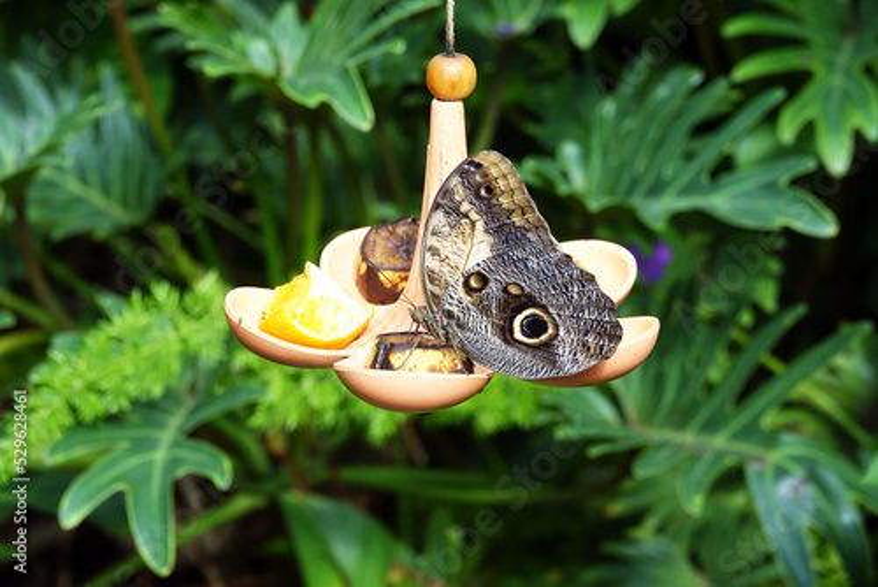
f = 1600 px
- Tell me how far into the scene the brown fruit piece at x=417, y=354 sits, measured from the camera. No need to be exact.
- 86 cm
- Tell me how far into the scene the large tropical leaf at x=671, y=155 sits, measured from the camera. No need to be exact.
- 158 cm
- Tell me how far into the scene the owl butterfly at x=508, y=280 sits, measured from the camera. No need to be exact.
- 86 cm
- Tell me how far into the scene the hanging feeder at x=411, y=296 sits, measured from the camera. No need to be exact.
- 93 cm
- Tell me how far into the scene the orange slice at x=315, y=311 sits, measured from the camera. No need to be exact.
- 89 cm
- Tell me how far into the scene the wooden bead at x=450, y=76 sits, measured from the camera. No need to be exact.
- 84 cm
